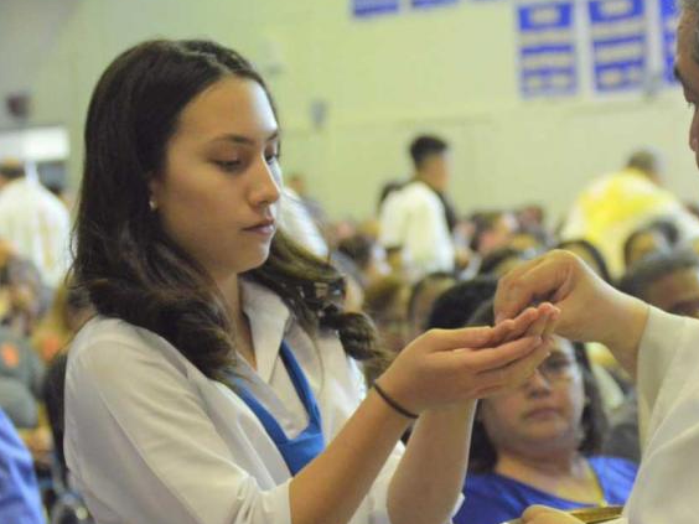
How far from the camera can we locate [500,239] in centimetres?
1002

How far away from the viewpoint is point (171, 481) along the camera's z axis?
1.97m

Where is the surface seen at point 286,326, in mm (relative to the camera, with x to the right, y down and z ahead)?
(-89, 92, 2314)

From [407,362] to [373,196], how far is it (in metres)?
14.2

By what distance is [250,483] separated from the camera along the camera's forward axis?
1.99 meters

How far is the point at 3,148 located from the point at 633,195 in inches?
475

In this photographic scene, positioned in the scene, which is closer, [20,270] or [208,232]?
[208,232]

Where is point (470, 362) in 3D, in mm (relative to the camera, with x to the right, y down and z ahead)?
(149, 124, 2001)

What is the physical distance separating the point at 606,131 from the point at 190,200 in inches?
489

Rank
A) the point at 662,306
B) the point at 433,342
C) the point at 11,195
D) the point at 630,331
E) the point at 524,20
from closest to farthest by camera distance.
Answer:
1. the point at 433,342
2. the point at 630,331
3. the point at 662,306
4. the point at 11,195
5. the point at 524,20

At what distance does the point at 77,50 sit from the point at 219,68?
16.7 meters

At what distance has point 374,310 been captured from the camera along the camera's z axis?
5.90 meters

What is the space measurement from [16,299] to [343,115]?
8450 mm

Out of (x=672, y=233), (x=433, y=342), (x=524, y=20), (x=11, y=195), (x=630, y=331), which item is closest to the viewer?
(x=433, y=342)

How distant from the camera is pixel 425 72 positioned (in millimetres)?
15675

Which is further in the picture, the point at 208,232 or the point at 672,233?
the point at 672,233

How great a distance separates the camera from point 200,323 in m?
2.09

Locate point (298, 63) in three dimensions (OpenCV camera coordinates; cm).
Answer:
(-52, -203, 1663)

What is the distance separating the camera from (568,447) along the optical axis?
3331mm

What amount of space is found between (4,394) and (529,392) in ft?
12.7

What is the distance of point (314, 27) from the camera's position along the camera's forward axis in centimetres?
1653

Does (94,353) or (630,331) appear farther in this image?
(630,331)

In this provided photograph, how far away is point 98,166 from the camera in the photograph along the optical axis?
7.28 feet
